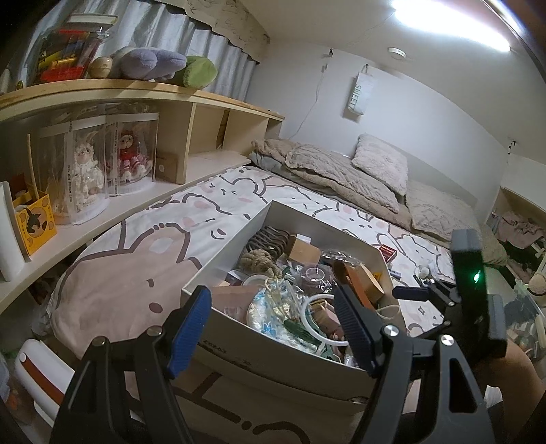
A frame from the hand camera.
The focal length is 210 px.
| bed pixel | x=212, y=204 |
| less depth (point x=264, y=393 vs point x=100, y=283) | point x=264, y=393 |
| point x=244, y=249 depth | 0.359 m |
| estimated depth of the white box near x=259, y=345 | 0.163 m |
